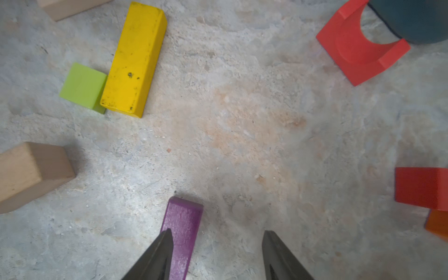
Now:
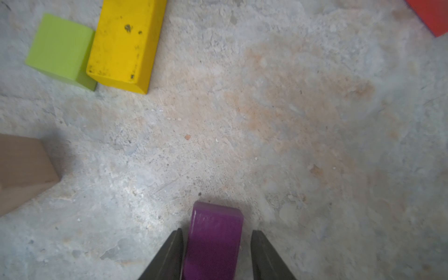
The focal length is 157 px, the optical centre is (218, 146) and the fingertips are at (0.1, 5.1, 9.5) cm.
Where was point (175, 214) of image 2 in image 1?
[157, 205]
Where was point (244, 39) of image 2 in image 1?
[214, 82]
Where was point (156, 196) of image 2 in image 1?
[144, 192]
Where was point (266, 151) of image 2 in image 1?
[225, 163]
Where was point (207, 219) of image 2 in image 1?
[179, 210]
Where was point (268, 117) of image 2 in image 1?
[228, 138]
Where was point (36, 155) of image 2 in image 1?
[61, 158]
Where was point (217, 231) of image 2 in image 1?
[185, 219]
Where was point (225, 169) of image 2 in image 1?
[194, 175]
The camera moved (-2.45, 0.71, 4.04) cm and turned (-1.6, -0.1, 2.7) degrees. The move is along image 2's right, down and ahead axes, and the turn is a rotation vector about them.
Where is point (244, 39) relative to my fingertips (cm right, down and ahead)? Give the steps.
Match in image 1: (214, 82)
Lens distortion: small
Without the rotation = (214, 82) rotated by (1.6, 0.1, -2.7) degrees = (211, 77)
Disparity in y = 77 - 39 = 38 px
Pixels from centre = 77 - 146 = -69 px
Depth = (focal length × move down - pixels from centre × move ahead) / disparity = (157 × 0.71 - (-69) × 4.04) / 38 = (111.47 - (-278.76)) / 38 = 390.23 / 38 = 10.3 cm
Right of the camera ≈ 1.8 cm
Down from the camera ≈ -6.5 cm
Offset = (right, down, depth) - fingertips = (1.8, -6.5, 10.3) - (0.1, 5.1, 9.5) = (1.7, -11.6, 0.8) cm
Is that point where the fingertips would close? no
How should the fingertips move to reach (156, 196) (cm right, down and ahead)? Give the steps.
Match in image 1: (144, 192)
Lens distortion: small
Without the rotation = (144, 192) rotated by (1.6, 0.1, -2.7) degrees = (147, 191)
Disparity in x = 147 - 156 = -9 px, too small to triangulate
Depth by eye ≈ 9.9 cm
Right of the camera ≈ -3.9 cm
Down from the camera ≈ 3.0 cm
Offset = (right, down, depth) - fingertips = (-3.9, 3.0, 9.9) - (0.1, 5.1, 9.5) = (-4.0, -2.1, 0.4) cm
Is that point where the fingertips would close? maybe
